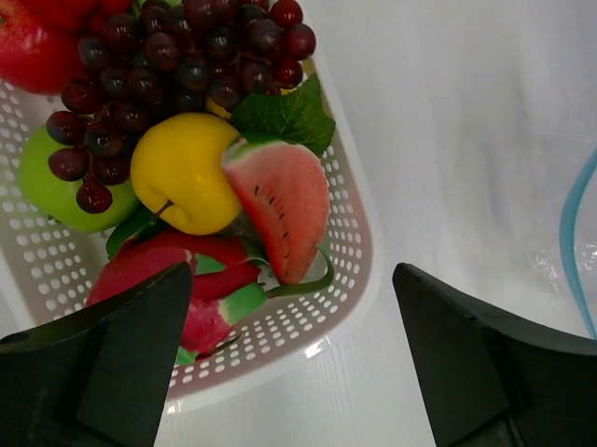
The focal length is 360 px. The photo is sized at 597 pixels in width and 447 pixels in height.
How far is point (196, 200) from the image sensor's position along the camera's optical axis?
0.743 ft

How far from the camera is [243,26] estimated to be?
21.5 centimetres

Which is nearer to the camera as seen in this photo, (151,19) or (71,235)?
(151,19)

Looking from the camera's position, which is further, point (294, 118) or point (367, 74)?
point (367, 74)

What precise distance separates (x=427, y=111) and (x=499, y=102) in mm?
84

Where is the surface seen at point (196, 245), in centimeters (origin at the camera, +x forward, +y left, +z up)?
(24.2, 6.9, -1.2)

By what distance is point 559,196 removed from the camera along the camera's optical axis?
0.389m

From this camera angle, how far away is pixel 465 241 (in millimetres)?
367

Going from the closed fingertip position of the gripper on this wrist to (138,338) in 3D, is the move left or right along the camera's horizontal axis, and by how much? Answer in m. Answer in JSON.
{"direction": "left", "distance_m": 0.042}

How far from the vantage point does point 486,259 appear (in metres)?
0.371

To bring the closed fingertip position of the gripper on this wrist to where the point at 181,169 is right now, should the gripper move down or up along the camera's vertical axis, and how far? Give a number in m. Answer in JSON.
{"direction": "up", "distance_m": 0.054}

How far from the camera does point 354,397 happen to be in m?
0.343

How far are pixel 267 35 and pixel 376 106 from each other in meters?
0.174

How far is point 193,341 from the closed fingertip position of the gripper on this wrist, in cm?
11.8

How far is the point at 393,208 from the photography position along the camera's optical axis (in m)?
0.354

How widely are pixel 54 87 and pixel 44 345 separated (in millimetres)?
267

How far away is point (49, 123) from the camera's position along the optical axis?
0.212 m

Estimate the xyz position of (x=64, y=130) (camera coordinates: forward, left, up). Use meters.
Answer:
(0.213, 0.139, 0.057)

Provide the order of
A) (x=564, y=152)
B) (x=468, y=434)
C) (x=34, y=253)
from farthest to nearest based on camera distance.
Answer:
(x=564, y=152), (x=34, y=253), (x=468, y=434)

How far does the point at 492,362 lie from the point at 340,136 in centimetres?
20.2

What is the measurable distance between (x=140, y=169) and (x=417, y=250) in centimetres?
25.9

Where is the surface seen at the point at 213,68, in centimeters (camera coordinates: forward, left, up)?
(22.2, 5.3, 9.7)

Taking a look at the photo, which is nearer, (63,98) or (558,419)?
(558,419)

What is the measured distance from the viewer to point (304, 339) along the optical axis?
0.255m

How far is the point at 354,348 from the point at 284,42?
0.267 meters

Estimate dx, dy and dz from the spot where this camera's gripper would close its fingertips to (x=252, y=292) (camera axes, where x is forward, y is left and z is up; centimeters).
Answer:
(10.0, 3.1, -2.6)

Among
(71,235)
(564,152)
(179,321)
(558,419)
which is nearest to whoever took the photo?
(558,419)
